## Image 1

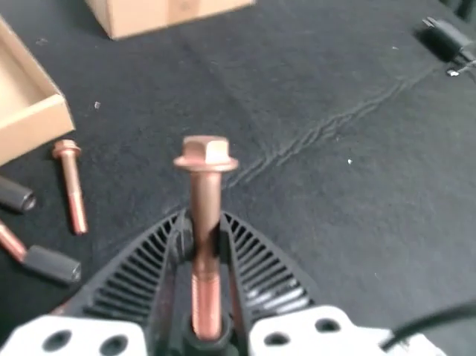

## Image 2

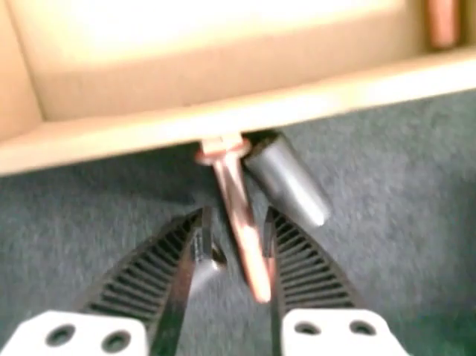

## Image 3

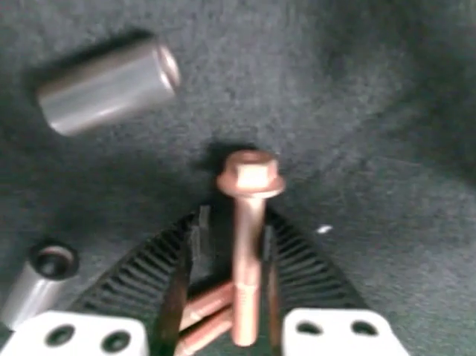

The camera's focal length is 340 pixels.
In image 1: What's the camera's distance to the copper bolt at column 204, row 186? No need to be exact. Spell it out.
One hundred nineteen millimetres

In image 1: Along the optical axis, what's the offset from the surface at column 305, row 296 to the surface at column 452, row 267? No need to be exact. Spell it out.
Two hundred millimetres

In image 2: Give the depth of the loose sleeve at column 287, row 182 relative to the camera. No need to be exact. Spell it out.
One hundred fourteen millimetres

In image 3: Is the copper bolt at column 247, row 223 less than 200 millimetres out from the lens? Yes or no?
Yes

